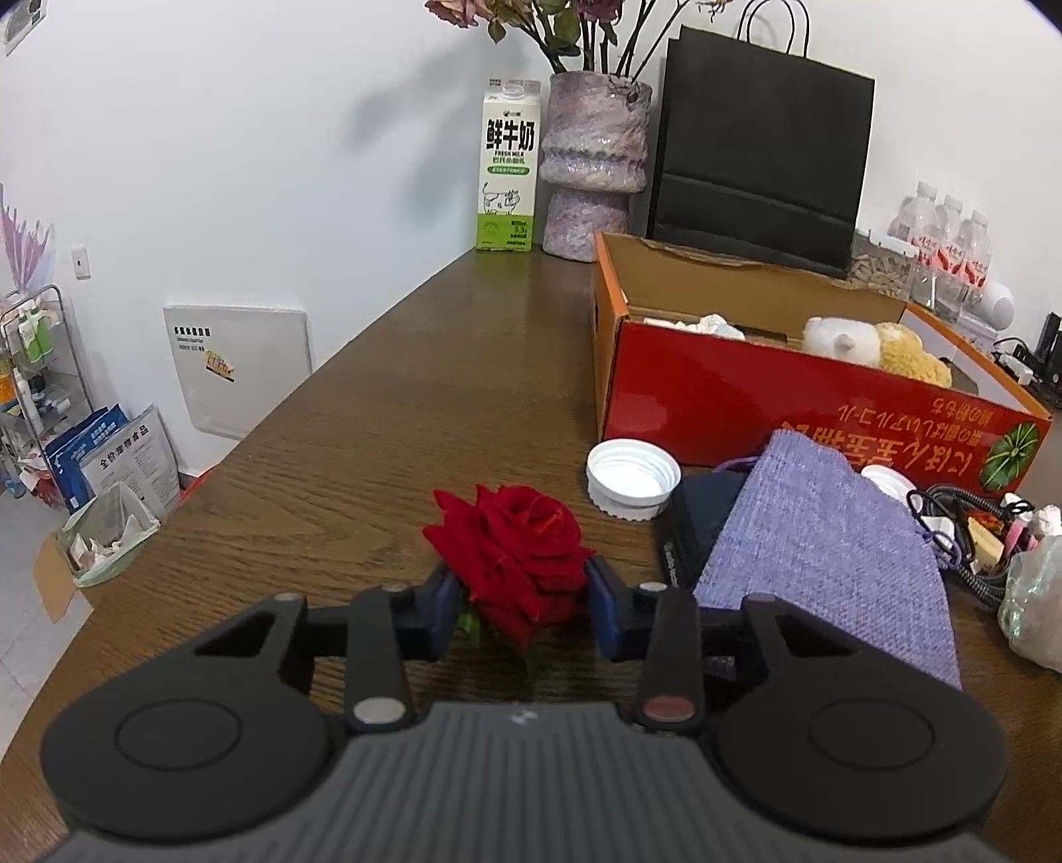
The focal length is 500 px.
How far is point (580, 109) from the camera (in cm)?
47.0
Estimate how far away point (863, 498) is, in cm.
17.8
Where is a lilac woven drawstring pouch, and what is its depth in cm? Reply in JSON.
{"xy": [824, 551], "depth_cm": 14.8}
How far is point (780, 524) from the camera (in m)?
0.15
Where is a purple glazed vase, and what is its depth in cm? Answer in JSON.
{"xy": [595, 166], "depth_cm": 50.2}
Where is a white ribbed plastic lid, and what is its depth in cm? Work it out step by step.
Location: (632, 480)
Edges: (585, 464), (671, 494)
Size in the image = √((671 - 585)² + (494 - 464)²) = 91 px
Real size ≈ 3.9 cm
Depth = focal length × real size / size in the image = 500 × 3.9 / 91 = 21.4 cm
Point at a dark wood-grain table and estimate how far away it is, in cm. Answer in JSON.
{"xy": [372, 412], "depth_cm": 26.8}
